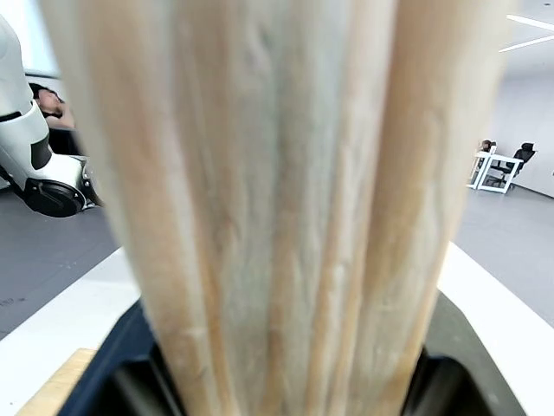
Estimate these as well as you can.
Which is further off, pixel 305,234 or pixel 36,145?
pixel 36,145

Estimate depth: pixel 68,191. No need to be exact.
13 inches

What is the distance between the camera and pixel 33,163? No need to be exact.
12 inches

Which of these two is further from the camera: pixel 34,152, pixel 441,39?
pixel 34,152

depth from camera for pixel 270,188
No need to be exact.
2 inches

